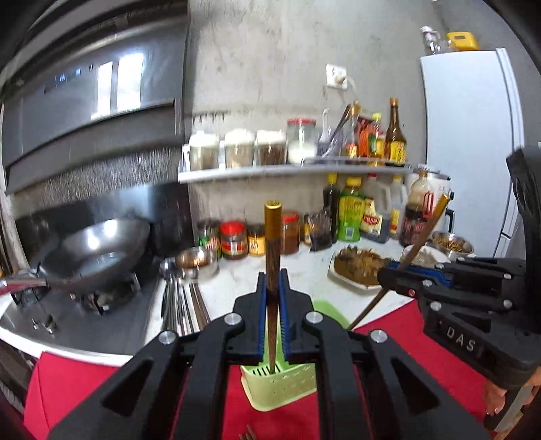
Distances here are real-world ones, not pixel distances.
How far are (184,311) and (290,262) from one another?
0.347 metres

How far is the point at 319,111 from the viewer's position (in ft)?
2.033

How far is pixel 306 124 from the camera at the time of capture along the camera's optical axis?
0.530m

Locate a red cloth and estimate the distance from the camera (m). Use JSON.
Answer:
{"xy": [405, 337], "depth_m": 0.318}

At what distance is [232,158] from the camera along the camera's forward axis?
52.1 cm

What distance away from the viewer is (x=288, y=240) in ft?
2.180

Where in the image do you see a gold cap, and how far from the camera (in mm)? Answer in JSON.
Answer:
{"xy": [272, 236], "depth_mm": 87}

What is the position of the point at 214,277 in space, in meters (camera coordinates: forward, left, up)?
(0.570, 0.159, -0.140)

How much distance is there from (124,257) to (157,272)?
220mm

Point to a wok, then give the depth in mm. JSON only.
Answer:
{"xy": [91, 257], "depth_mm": 467}

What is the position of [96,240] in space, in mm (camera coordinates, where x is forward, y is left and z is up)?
(484, 543, -39)

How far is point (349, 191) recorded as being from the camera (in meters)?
0.702

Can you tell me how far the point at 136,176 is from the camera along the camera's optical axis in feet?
1.769

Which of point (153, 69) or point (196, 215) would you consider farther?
point (196, 215)

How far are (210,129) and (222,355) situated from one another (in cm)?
62.6

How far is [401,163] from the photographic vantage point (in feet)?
2.071

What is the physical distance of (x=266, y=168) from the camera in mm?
516

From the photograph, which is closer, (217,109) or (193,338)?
(193,338)

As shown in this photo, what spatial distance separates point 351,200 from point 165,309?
671 millimetres

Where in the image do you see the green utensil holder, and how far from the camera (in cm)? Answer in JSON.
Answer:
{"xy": [288, 389], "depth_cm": 21.3}

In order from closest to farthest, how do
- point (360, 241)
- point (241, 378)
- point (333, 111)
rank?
point (241, 378) → point (333, 111) → point (360, 241)
